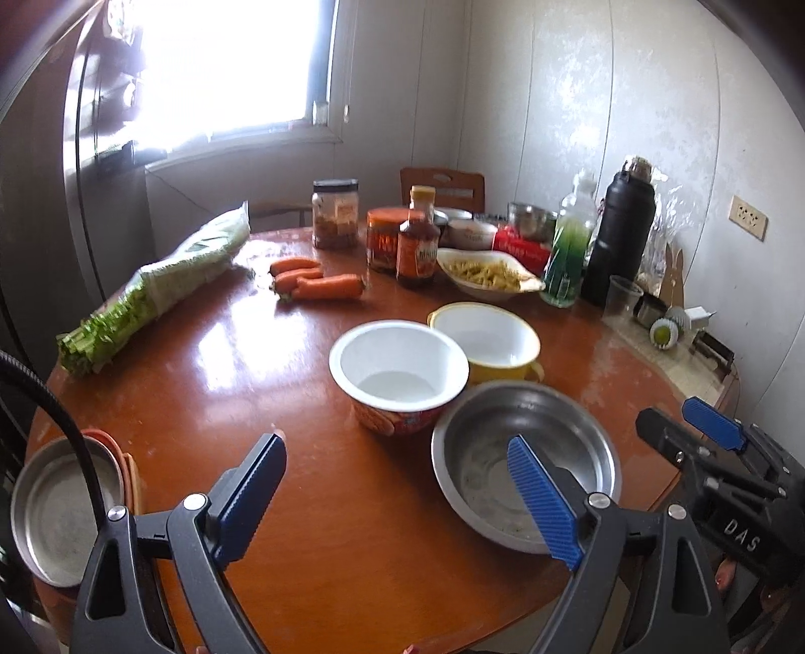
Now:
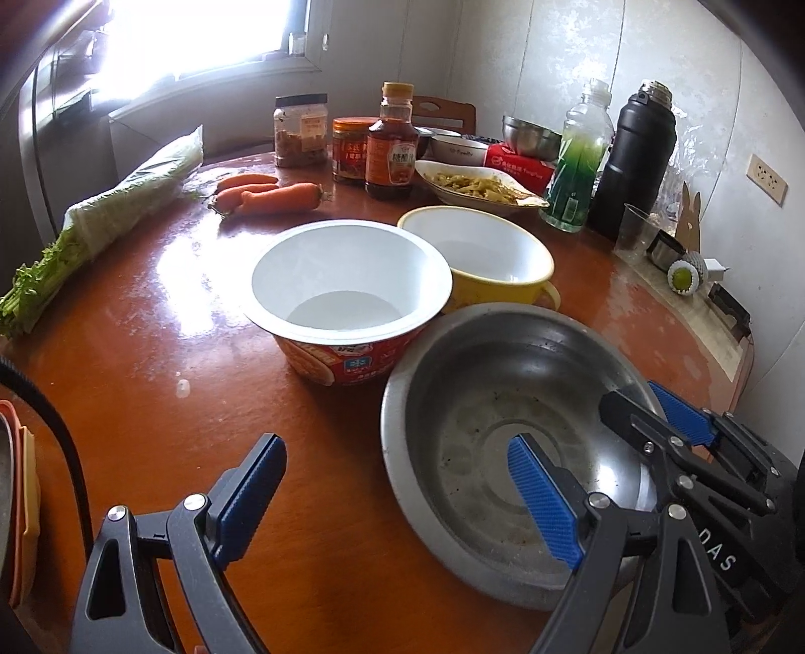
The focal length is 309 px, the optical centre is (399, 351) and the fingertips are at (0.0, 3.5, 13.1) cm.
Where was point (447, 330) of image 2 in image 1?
[466, 400]
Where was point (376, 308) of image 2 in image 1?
[418, 385]
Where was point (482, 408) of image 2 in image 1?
[488, 448]
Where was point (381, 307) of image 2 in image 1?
[421, 384]
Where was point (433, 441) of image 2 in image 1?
[458, 469]
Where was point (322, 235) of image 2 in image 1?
[377, 333]
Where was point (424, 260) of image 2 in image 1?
[450, 352]
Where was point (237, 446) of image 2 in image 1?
[328, 475]
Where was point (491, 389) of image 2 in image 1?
[494, 436]
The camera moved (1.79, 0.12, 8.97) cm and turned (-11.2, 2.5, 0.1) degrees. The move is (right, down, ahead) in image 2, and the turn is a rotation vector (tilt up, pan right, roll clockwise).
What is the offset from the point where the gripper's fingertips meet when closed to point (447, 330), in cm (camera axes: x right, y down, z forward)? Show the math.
Match in image 1: (466, 400)
Lens distortion: small
Corrected for the turn = (466, 400) rotated by (11.2, -2.5, -0.1) degrees = (451, 339)
Parallax in y = 339 - 330 = 9 px, too small to triangulate
Depth by eye ≈ 13.8 cm
Right of the camera = (x - centre x) × depth / focal length = (447 - 399) × 13.8 / 309 = 2.1 cm
Down from the camera = (y - centre y) × depth / focal length = (330 - 351) × 13.8 / 309 = -0.9 cm
From the fingertips = (right, down, depth) - fingertips = (2.1, -0.9, 13.8) - (0.0, 3.5, 13.1) = (2.1, -4.4, 0.7) cm
Would the fingertips close on that exact spot? no
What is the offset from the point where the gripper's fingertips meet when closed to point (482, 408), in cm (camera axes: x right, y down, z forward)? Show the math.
Match in image 1: (488, 448)
Lens distortion: too large to triangulate
Depth by eye ≈ 15.9 cm
Right of the camera = (x - centre x) × depth / focal length = (482 - 399) × 15.9 / 309 = 4.3 cm
Down from the camera = (y - centre y) × depth / focal length = (408 - 351) × 15.9 / 309 = 2.9 cm
From the fingertips = (right, down, depth) - fingertips = (4.3, 2.9, 15.9) - (0.0, 3.5, 13.1) = (4.3, -0.6, 2.8) cm
Would the fingertips close on that exact spot? no
